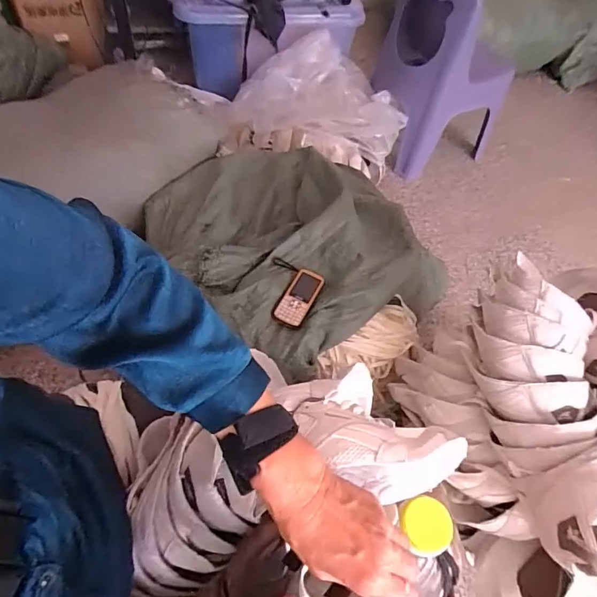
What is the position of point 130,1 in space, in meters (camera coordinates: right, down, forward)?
(-0.615, -1.088, 1.546)

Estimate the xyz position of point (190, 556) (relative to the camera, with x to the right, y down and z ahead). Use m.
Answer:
(-0.107, 0.255, 0.417)

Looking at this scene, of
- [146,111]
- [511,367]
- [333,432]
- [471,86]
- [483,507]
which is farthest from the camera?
[471,86]

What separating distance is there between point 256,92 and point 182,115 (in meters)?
0.292

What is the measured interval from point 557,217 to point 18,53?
175.8 cm

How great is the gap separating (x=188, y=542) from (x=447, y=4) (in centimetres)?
121.1

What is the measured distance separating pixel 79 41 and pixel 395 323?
1.473m

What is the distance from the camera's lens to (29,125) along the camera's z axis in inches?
42.98

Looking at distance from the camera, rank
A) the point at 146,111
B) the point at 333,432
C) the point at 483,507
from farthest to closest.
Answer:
the point at 146,111 → the point at 483,507 → the point at 333,432

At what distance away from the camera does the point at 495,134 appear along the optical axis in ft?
4.984

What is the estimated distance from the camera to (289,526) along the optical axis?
0.318m

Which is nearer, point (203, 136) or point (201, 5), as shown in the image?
point (203, 136)

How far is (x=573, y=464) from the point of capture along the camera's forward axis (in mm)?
504

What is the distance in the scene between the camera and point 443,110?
122.8 centimetres

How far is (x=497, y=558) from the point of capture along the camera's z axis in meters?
0.636

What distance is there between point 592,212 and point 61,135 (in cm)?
164.6

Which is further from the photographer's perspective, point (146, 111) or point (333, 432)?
point (146, 111)

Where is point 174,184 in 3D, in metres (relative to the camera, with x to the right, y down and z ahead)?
(-0.295, -0.270, 1.001)

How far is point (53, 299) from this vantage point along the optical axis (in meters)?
0.264

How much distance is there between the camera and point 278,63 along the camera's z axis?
1.238 meters

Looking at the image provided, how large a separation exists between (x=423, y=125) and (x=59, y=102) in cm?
101.4

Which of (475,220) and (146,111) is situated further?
(475,220)

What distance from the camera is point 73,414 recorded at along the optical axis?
1.528 ft
